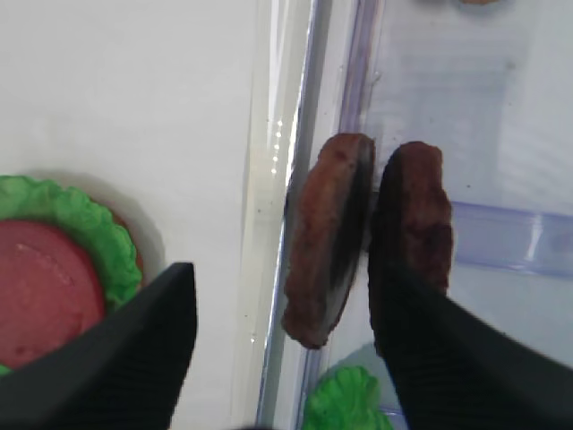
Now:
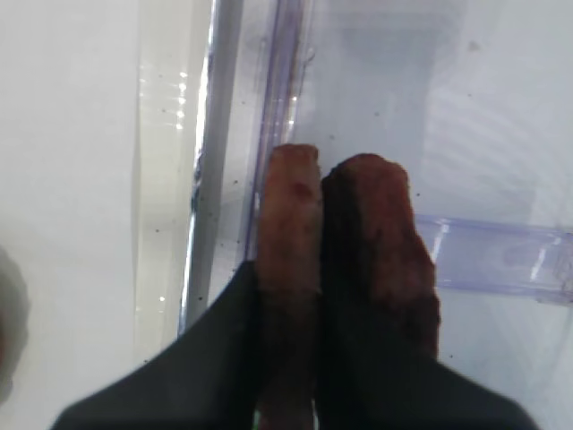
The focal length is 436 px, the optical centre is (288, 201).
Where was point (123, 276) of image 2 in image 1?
[233, 244]
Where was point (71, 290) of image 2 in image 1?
[196, 254]
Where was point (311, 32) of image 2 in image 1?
[377, 60]
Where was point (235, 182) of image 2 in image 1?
hidden
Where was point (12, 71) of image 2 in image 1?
[169, 95]
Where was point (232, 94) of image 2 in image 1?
[317, 107]
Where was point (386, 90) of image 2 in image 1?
[437, 102]
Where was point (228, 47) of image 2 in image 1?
[315, 74]
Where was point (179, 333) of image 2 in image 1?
[272, 293]
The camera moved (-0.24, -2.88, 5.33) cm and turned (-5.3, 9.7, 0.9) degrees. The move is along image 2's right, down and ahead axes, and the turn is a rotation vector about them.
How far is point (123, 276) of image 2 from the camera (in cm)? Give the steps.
Match in image 1: (233, 244)
Lens distortion: small
With the camera's turn undone = (233, 244) rotated by (5.3, -9.7, -0.9) degrees = (156, 206)
Parallax in y = 206 − 276 = -70 px
Pixels from centre = 206 − 201 = 5 px
Depth = (focal length × move down − pixels from centre × move ahead) / parallax = (436 × (-2.88) − 5 × 5.33) / (-70) = (-1255.68 − 26.65) / (-70) = -1282.33 / (-70) = 18.3 cm
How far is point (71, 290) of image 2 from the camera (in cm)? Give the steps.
Match in image 1: (196, 254)
Lens distortion: small
With the camera's turn undone = (196, 254) rotated by (5.3, -9.7, -0.9) degrees = (117, 217)
Parallax in y = 217 − 290 = -73 px
Pixels from centre = 217 − 201 = 16 px
Depth = (focal length × move down − pixels from centre × move ahead) / parallax = (436 × (-2.88) − 16 × 5.33) / (-73) = (-1255.68 − 85.28) / (-73) = -1340.96 / (-73) = 18.4 cm
